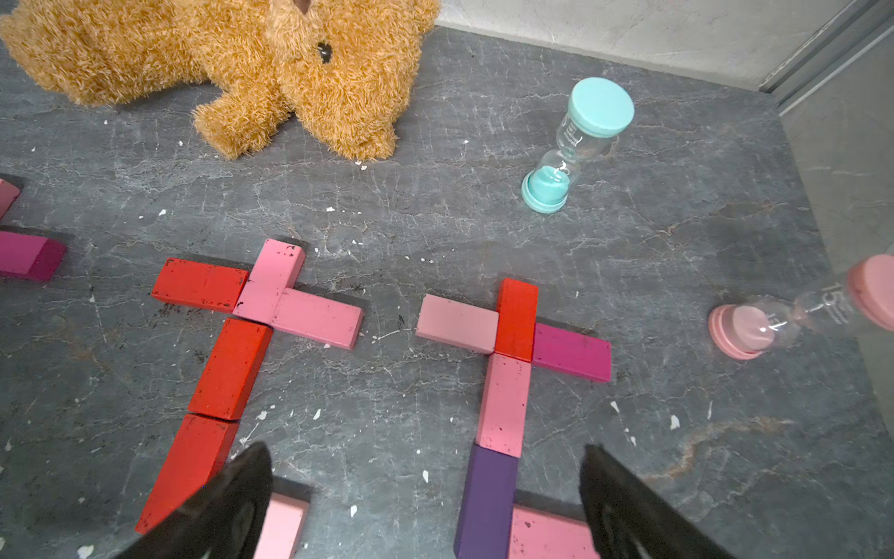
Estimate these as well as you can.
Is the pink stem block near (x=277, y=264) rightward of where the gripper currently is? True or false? False
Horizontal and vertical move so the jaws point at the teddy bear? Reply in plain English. That's 0.088 metres left and 0.121 metres up.
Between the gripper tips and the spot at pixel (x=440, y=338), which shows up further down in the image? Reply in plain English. In the image, the gripper tips appear further down.
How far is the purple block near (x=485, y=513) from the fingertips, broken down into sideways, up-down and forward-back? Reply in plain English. About 0.034 metres right, 0.123 metres down and 0.053 metres forward.
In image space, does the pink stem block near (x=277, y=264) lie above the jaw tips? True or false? True.
